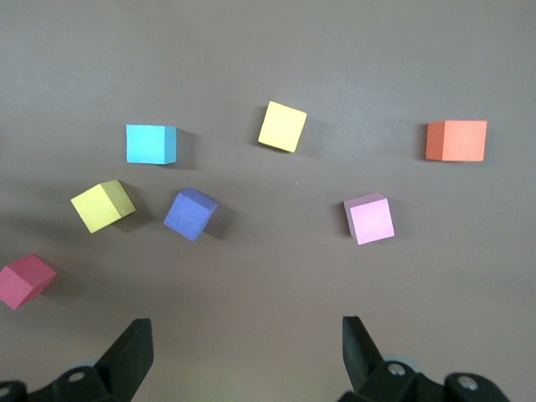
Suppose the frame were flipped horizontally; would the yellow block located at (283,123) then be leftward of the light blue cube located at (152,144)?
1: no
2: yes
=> 2
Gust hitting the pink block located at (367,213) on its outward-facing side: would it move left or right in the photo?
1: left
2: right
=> 1
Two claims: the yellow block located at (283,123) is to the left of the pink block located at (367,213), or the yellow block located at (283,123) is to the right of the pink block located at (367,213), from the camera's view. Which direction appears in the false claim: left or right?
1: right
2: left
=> 1
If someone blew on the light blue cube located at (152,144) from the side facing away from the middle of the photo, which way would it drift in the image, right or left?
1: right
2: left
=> 1
